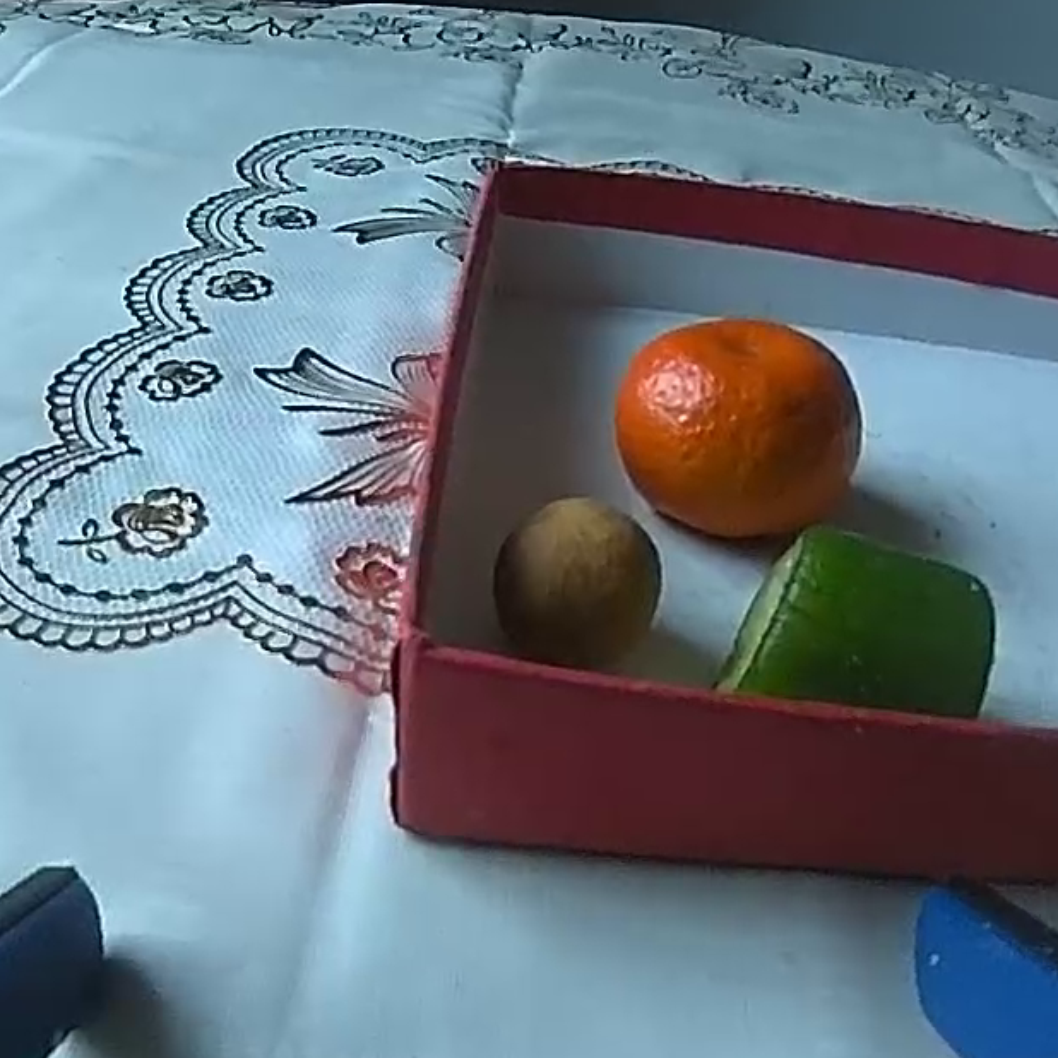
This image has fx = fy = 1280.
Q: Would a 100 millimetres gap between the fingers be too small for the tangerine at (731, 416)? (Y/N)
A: N
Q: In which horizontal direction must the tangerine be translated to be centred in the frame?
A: left
